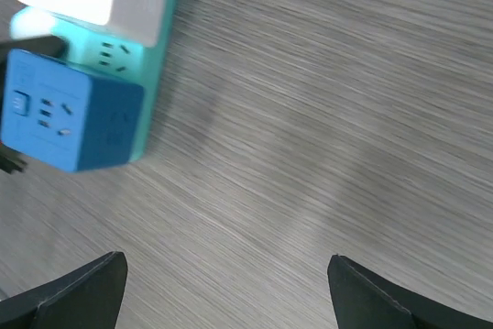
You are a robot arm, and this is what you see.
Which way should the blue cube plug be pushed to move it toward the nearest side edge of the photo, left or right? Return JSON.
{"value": "left"}
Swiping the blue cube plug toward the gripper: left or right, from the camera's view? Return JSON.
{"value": "right"}
